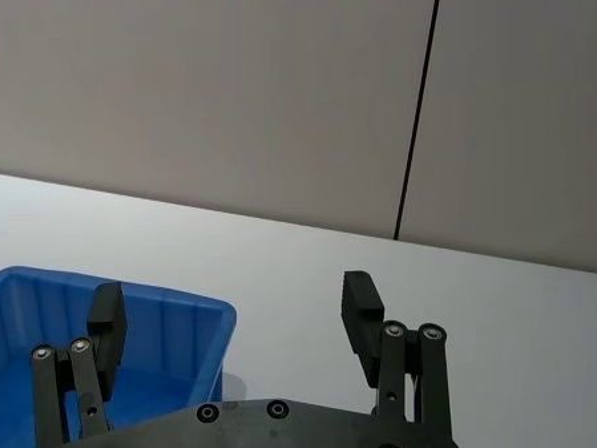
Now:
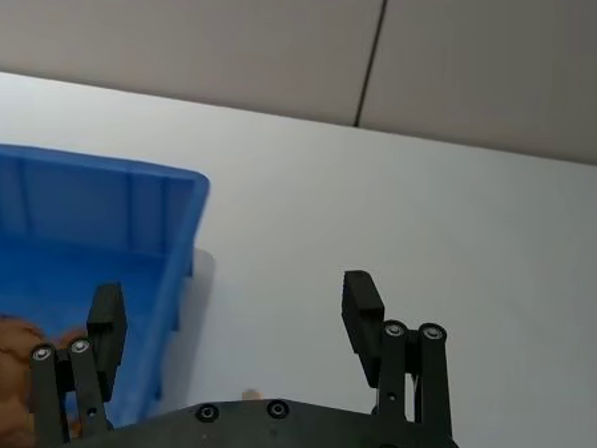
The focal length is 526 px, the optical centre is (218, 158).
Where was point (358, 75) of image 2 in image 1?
[392, 189]
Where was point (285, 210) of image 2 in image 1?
[318, 331]
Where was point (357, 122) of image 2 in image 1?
[396, 235]
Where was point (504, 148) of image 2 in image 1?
[551, 261]
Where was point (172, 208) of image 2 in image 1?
[202, 334]
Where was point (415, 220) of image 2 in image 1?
[452, 343]
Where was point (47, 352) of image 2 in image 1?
on the gripper
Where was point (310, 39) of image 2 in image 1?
[343, 155]
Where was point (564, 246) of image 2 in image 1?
out of view
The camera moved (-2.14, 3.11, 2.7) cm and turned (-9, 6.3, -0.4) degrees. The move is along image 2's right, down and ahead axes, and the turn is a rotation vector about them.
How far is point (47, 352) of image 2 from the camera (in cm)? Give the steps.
Same point in image 1: it moves with the camera, so can't triangulate
Estimated depth ≈ 14.8 cm
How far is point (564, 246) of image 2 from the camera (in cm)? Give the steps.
Same point in image 1: out of view, so can't triangulate
Estimated depth ≈ 41.1 cm
